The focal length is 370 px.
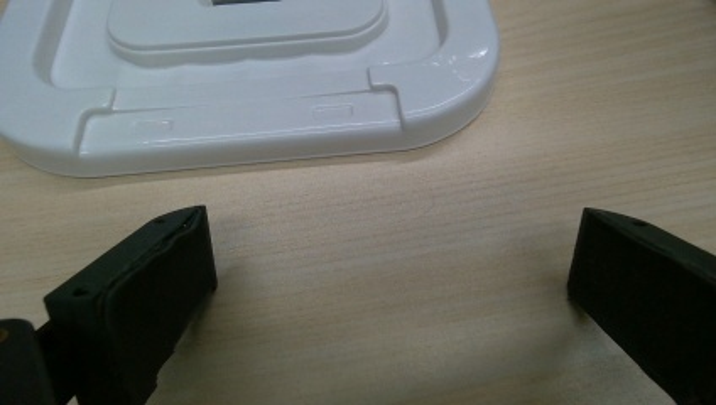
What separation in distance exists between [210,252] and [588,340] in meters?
0.098

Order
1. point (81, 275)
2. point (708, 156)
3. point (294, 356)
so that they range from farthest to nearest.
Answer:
point (708, 156)
point (294, 356)
point (81, 275)

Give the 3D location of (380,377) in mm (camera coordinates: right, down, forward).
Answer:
(6, 44, 91)

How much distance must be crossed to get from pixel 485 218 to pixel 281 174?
6.4cm

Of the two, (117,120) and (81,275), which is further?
(117,120)

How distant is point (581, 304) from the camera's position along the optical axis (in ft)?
0.293

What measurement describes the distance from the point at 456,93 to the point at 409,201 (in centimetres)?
3.7

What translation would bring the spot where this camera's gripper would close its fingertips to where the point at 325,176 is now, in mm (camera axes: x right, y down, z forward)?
(-20, -16, 2)

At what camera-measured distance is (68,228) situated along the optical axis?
0.356ft

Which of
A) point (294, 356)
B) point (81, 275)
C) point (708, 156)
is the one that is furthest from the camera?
point (708, 156)

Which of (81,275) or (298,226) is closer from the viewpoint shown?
(81,275)

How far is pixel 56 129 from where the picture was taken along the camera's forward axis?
0.109 meters

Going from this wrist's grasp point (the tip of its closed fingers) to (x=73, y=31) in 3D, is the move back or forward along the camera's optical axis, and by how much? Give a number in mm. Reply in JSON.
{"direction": "forward", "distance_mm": 20}

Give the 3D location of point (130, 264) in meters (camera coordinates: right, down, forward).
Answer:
(-0.039, 0.011, 0.062)

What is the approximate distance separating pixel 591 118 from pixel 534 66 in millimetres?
28

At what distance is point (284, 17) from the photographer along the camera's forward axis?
0.129 meters

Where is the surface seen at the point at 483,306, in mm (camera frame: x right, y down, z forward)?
(34, 28, 99)

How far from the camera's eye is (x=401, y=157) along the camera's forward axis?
0.389 ft

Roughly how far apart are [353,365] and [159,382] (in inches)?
1.92

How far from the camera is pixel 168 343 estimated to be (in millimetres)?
70

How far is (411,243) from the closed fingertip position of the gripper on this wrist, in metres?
0.010

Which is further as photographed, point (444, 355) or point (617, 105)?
point (617, 105)

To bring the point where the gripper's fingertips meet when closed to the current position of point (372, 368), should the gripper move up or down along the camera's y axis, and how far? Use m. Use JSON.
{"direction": "down", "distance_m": 0.034}

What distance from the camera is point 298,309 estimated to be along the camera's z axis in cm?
9.8

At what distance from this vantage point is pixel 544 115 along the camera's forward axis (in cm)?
12.5

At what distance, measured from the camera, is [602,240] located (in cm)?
7.6

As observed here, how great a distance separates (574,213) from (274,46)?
4.39 inches
